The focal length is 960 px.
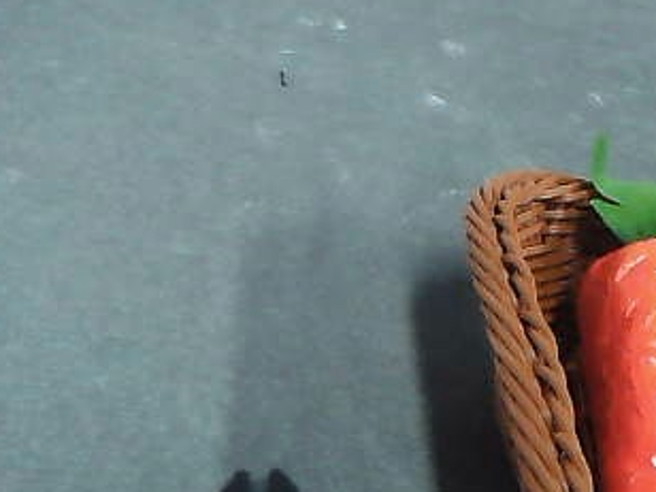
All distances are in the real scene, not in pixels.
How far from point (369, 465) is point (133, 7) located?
31.1 cm

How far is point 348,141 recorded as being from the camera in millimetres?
444

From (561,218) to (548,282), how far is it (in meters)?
0.021

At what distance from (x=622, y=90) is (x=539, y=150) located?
11.5 cm

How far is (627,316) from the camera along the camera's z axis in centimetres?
27.0

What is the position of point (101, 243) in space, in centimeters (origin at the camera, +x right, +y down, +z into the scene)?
(-8.1, -0.1, 34.0)

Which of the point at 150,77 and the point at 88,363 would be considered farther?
the point at 150,77

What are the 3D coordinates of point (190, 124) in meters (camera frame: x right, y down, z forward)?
(-0.060, -0.053, 0.421)

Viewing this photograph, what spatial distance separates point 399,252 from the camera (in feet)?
1.250

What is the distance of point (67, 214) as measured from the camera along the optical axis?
0.350 metres

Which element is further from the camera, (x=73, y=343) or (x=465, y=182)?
(x=465, y=182)

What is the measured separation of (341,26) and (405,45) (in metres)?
0.037

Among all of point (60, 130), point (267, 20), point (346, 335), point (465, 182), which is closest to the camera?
point (346, 335)

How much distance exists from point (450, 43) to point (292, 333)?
0.289m

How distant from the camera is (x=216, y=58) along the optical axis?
48.0 cm

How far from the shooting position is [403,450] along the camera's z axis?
0.968ft

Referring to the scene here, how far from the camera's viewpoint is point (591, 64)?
58.6 cm

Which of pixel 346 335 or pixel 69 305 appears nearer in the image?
pixel 69 305

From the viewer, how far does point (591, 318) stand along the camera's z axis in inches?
11.19

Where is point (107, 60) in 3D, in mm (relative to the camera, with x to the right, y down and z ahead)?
(-104, -87, 451)

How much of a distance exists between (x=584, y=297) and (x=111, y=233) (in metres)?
0.165

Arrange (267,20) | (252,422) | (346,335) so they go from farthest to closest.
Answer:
(267,20), (346,335), (252,422)

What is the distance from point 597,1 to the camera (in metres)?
0.685
